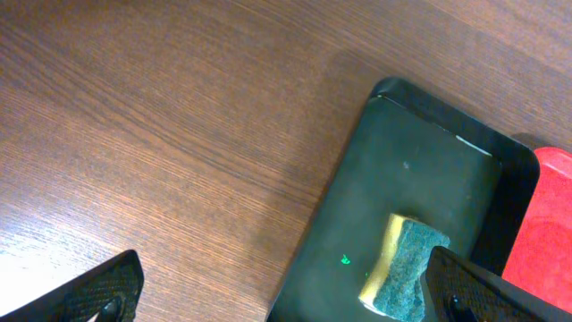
Along the tool axis, the sponge sits beyond the tool tip by 0.114 m.
The horizontal and vertical correction to target the sponge is 0.095 m to the right and 0.155 m down.
